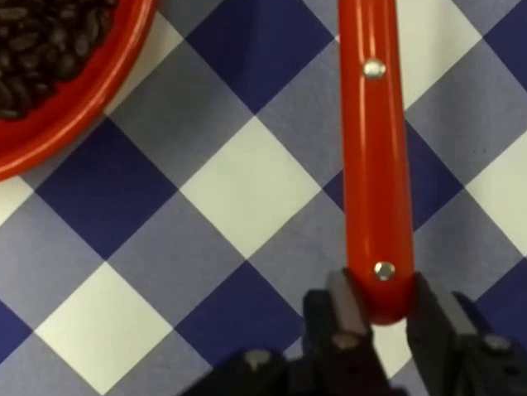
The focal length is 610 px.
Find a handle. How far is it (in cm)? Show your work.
Location: (371, 76)
Endpoints: (342, 137), (403, 135)
Apparent size = sqrt((403 - 342)**2 + (137 - 135)**2) = 61 px
Actual size ~ 1.6 cm
Distance = focal length * actual size / apparent size = 610 * 1.6 / 61 = 16.0 cm
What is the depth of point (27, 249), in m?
0.25
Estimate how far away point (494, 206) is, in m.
0.25
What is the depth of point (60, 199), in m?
0.25
